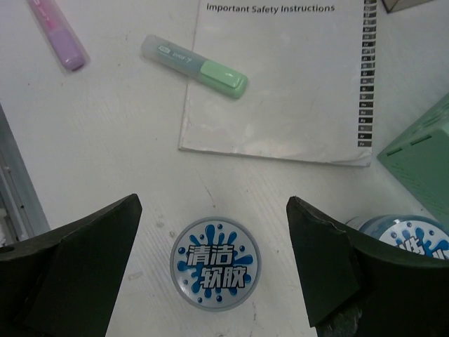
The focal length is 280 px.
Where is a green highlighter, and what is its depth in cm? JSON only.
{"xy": [220, 77], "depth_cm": 26.2}
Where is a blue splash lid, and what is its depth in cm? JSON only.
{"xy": [215, 254], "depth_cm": 19.1}
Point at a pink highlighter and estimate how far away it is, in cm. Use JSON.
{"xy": [52, 20], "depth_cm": 29.4}
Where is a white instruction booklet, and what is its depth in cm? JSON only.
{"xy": [304, 53], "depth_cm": 27.5}
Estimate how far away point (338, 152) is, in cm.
25.5
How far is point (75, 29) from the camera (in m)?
0.308
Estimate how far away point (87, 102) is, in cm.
29.1
